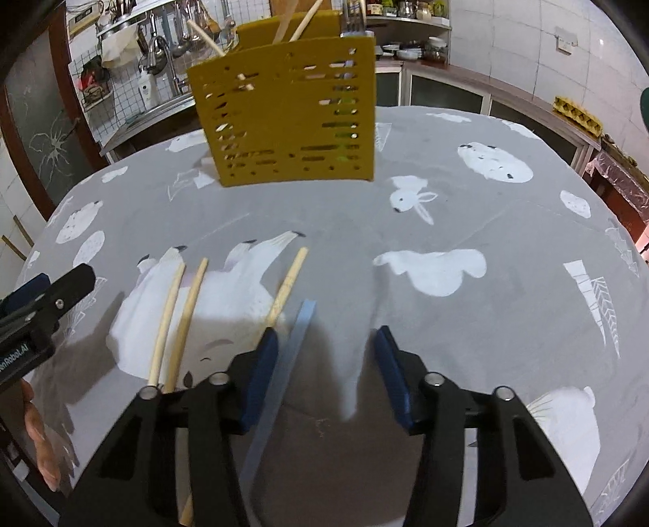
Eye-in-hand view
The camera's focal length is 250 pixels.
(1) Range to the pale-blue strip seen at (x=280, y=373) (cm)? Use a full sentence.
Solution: In camera coordinates, the pale-blue strip seen at (x=280, y=373) has a depth of 11.8cm.
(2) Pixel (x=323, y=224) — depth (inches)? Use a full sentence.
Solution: Pixel (x=323, y=224) lies at roughly 7.2in from the camera.
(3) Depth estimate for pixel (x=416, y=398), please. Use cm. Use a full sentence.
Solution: Pixel (x=416, y=398) is at a depth of 6.9cm.
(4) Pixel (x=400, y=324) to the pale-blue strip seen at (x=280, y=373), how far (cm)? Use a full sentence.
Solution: Pixel (x=400, y=324) and the pale-blue strip seen at (x=280, y=373) sit about 6.9cm from each other.
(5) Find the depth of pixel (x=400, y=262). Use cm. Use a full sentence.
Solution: Measured from the camera, pixel (x=400, y=262) is 15.6cm away.
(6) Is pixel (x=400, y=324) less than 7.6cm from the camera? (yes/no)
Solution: No.
